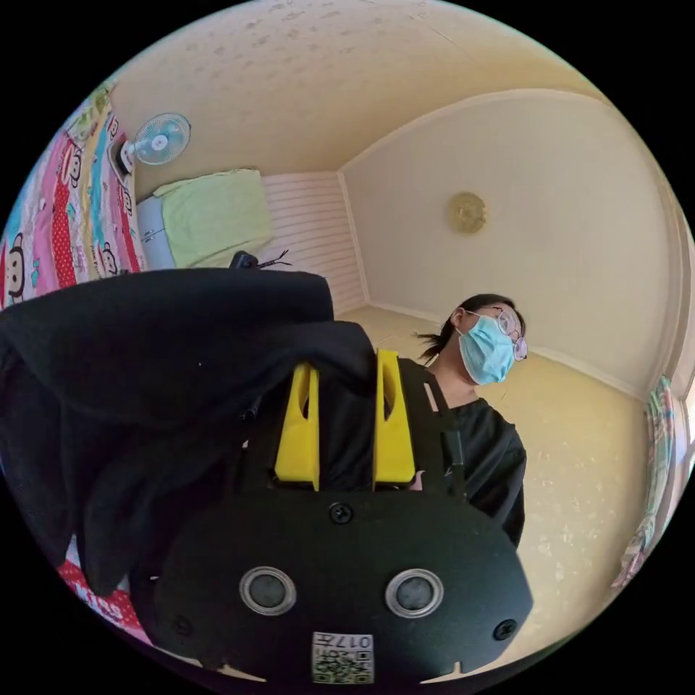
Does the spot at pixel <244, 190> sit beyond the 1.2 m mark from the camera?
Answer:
yes
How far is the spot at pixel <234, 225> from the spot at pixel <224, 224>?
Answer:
approx. 0.1 m
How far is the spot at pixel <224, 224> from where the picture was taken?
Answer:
approx. 1.7 m
